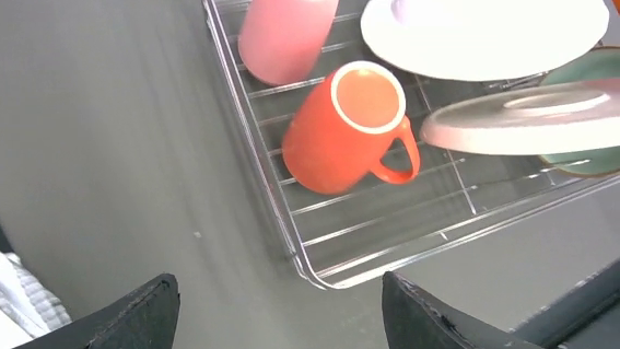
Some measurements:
> How far would my fingertips travel in a straight line to get to the mint-green bowl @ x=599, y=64?
Estimated at 41.2 centimetres.
> lateral delta fingertips to the white plate @ x=482, y=51
Best guess: 16.2 centimetres to the right.
> tcp to the white plate @ x=482, y=51 along the approach axis, how far
24.5 centimetres along the approach axis.
